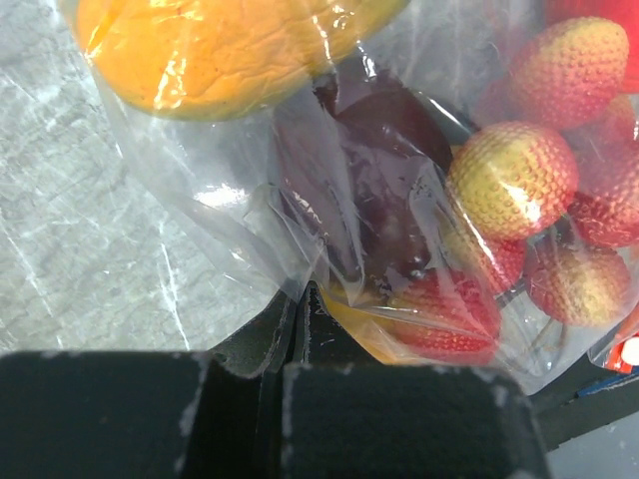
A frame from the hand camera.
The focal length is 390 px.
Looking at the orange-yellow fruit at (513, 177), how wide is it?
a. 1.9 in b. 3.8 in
a. 1.9 in
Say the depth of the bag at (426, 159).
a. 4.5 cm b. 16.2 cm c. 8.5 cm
b. 16.2 cm
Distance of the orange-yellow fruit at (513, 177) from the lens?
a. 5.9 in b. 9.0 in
a. 5.9 in
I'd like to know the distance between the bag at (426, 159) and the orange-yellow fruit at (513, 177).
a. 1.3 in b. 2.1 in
a. 1.3 in
